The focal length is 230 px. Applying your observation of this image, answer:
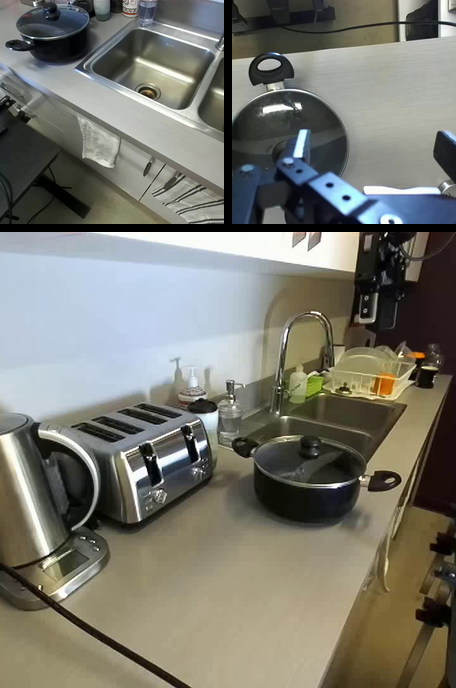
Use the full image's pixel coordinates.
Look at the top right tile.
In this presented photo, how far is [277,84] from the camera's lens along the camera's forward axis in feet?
1.449

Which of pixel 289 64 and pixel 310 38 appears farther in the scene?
pixel 310 38

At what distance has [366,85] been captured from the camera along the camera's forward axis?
0.554 meters

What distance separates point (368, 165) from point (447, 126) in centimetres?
22.3

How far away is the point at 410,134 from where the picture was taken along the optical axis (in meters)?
0.591

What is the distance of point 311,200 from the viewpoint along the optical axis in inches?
3.66

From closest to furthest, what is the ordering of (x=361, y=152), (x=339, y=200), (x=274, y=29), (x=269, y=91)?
(x=339, y=200) → (x=269, y=91) → (x=361, y=152) → (x=274, y=29)

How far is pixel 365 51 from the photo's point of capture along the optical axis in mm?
538

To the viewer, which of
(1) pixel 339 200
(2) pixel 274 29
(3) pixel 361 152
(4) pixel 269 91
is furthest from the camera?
(2) pixel 274 29

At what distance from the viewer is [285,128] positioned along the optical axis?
46.5cm

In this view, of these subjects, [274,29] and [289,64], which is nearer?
[289,64]

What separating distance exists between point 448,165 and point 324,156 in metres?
0.344

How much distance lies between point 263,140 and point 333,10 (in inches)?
46.38

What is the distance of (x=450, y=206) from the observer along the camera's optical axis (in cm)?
9.2

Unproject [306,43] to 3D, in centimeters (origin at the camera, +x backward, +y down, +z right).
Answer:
(-142.7, -43.1, -23.7)

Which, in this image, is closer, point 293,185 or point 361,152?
point 293,185

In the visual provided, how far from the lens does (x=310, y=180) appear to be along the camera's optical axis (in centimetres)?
9.4

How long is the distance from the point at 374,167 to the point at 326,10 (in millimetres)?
1127

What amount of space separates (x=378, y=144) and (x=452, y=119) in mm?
196

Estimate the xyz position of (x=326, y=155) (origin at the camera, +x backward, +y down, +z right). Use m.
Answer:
(-0.471, 0.091, -0.037)

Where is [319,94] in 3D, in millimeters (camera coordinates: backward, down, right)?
(-528, -39, -58)

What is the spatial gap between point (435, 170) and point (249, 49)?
4.064ft

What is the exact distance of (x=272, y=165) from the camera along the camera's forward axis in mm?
474
